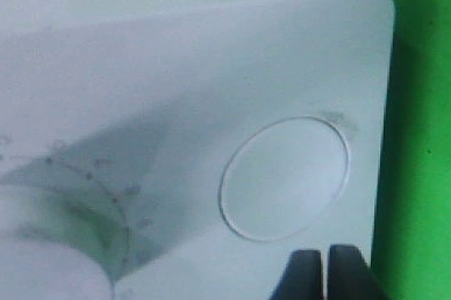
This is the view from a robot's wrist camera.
Prompt: Determine whether the round button located at (285, 178) is narrower than 7 cm. Format: JSON
Response: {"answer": true}

Prompt: Depth estimate for the round button located at (285, 178), please. In centimeters, please. Roughly is fine. Format: JSON
Response: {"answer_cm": 14}

